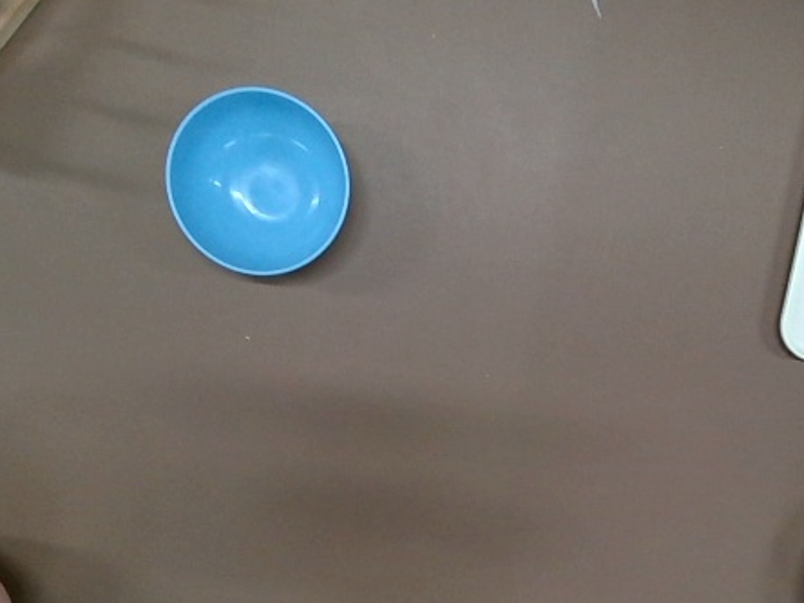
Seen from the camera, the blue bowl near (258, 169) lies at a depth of 54.8 cm.
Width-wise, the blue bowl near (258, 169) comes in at 13.4 cm.
